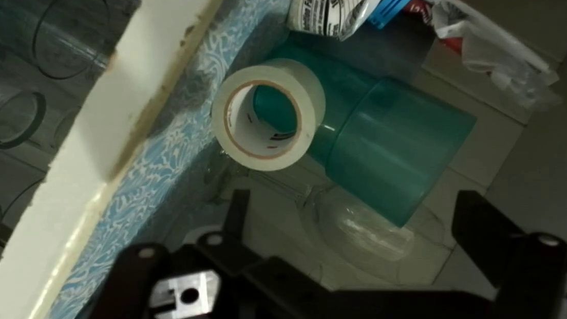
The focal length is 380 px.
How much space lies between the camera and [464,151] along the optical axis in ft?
1.435

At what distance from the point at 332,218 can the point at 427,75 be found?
231mm

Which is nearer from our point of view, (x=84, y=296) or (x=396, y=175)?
(x=84, y=296)

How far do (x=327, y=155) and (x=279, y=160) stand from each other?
51mm

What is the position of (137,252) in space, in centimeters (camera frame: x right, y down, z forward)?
(-4.1, 2.6, 10.4)

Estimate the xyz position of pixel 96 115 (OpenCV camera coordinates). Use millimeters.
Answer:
(-66, -16, 132)

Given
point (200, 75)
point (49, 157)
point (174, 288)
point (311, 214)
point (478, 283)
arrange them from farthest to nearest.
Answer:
point (49, 157), point (478, 283), point (311, 214), point (200, 75), point (174, 288)

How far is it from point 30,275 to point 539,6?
0.525m

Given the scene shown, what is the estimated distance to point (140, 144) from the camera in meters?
0.141

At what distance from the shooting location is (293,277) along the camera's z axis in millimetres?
90

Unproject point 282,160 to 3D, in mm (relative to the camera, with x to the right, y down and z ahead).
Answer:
(0, 1, 203)

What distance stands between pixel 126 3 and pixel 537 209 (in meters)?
0.450

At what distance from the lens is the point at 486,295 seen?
1.163 ft

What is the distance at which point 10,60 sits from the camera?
1.048 feet

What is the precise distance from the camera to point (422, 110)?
232mm

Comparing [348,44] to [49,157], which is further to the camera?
[49,157]

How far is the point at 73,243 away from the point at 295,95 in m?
0.118

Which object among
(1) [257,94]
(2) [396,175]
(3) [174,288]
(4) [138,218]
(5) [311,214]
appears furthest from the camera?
(5) [311,214]

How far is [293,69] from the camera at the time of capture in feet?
0.680

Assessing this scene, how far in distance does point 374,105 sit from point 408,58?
70 millimetres

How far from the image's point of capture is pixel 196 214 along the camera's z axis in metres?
0.306

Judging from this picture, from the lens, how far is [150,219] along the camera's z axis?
20.9cm

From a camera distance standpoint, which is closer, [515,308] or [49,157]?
[515,308]
